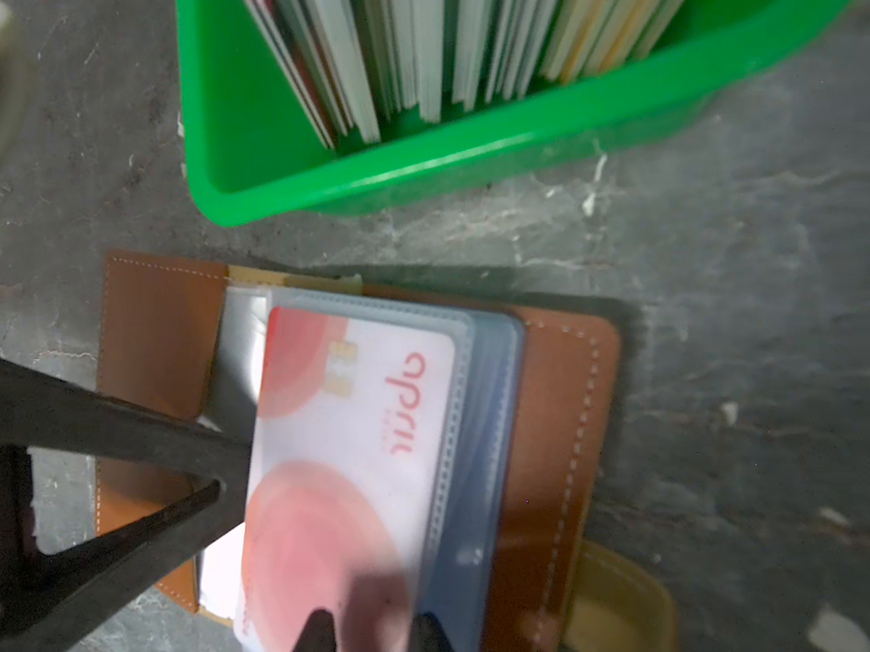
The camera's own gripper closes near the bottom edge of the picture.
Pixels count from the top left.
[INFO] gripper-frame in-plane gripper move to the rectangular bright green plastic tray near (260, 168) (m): 0.02 to the left, 0.08 up
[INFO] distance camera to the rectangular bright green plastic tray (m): 0.09
